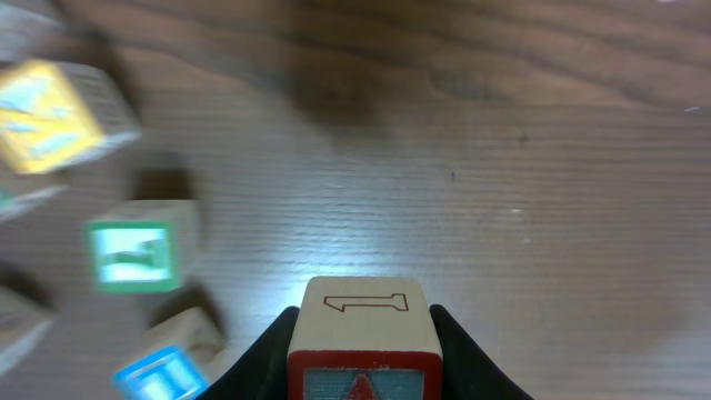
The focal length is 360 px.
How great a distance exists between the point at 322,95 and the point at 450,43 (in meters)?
0.060

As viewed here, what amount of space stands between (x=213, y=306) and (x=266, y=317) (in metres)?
0.026

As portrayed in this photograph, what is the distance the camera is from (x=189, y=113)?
0.154 metres

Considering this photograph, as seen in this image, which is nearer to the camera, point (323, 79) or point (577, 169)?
point (323, 79)

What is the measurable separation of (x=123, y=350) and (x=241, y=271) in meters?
0.075

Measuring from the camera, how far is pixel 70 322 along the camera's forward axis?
0.174 metres

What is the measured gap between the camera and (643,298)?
20.1cm

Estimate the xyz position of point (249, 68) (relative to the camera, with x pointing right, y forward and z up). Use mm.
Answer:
(-46, 151, 55)

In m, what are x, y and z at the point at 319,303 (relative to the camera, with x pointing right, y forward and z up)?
(-0.009, 0.081, -0.023)

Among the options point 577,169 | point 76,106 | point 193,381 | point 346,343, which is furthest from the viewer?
point 577,169

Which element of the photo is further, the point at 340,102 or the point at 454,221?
the point at 454,221

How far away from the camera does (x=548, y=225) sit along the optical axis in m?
0.183

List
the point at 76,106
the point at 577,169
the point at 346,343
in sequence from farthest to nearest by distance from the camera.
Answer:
the point at 577,169 > the point at 76,106 > the point at 346,343

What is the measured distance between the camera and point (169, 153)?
0.157 meters

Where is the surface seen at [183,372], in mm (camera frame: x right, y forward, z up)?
(-74, 152, -73)

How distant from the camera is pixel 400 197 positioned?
0.172 meters

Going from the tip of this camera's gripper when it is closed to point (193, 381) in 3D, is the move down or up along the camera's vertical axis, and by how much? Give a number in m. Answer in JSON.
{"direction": "down", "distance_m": 0.044}

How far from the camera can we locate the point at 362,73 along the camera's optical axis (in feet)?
0.511

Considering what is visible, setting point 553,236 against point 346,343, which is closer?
point 346,343

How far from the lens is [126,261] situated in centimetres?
13.7

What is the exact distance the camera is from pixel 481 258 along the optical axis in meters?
0.185

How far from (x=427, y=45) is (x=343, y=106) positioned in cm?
4.4

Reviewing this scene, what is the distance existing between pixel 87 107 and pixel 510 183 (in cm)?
17.8

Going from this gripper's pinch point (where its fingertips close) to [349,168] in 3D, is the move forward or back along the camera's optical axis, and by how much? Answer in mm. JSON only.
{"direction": "forward", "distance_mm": 71}

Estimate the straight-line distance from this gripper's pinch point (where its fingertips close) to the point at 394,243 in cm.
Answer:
8.6

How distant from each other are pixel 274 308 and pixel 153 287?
2.34 inches

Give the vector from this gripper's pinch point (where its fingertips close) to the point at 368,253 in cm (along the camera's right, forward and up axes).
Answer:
(0.6, 8.3, 0.7)
